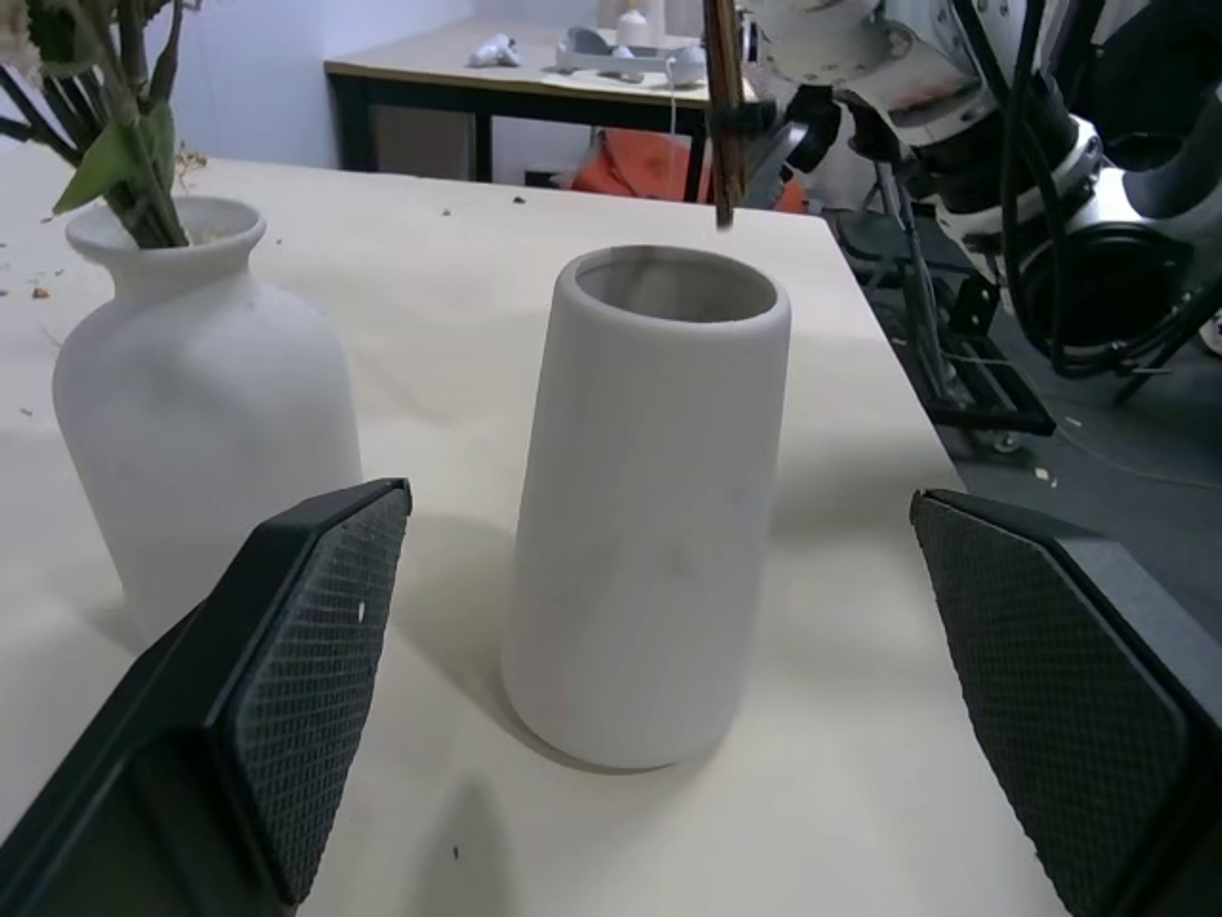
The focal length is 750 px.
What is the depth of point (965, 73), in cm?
29.8
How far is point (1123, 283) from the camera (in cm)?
33.5
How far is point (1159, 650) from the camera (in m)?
0.061
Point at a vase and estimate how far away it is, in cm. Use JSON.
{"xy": [652, 467], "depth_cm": 17.7}
